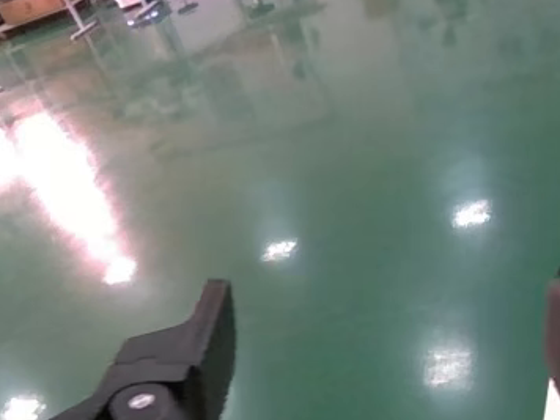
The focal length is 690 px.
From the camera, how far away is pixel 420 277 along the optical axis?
1970mm

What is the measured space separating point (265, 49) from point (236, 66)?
238 millimetres

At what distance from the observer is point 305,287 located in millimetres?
2142

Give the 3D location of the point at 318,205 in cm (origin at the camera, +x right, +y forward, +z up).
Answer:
(14.7, 255.6, 1.5)

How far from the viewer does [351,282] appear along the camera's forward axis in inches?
81.70

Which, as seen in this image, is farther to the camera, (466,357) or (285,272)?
(285,272)

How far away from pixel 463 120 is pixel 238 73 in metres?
1.89

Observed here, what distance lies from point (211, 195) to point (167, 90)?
1722 millimetres

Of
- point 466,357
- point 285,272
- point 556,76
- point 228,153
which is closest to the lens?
point 466,357

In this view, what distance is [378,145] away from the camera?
279.9 centimetres

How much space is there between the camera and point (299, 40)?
14.514 ft

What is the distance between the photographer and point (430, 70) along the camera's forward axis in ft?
10.70

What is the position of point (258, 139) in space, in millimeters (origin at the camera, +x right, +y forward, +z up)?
(-91, 3297, 326)

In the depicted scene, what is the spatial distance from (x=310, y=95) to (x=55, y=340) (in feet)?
5.90

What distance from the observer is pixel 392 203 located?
7.812ft

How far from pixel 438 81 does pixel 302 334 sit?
164.6cm

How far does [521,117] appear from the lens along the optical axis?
2575 mm

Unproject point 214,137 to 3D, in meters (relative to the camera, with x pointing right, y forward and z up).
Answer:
(-0.313, 3.500, 0.351)

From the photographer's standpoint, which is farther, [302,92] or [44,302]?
[302,92]

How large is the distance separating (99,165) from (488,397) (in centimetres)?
271.4

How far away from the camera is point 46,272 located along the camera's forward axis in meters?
2.87

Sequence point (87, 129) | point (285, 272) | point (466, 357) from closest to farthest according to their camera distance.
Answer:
point (466, 357) → point (285, 272) → point (87, 129)

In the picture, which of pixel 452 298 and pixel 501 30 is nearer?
pixel 452 298
